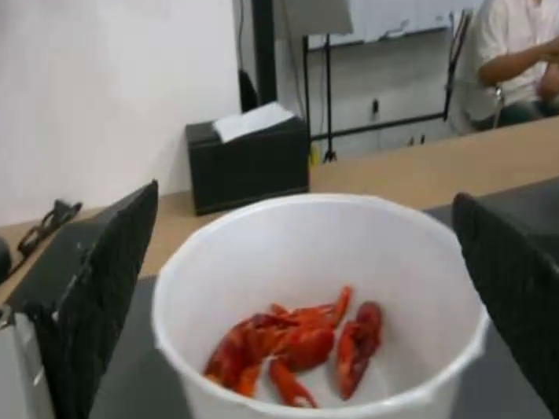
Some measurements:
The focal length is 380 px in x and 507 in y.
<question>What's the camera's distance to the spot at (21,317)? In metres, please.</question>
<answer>0.075m</answer>
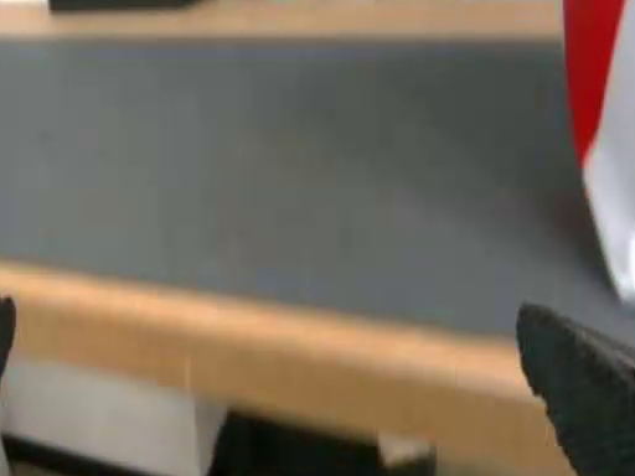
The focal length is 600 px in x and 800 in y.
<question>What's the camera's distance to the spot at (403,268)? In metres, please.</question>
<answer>0.260m</answer>
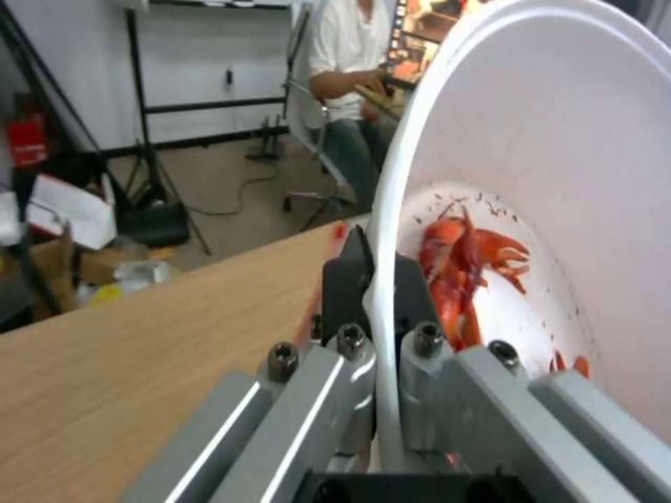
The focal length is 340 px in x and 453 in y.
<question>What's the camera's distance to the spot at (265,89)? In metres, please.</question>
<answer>2.833m</answer>
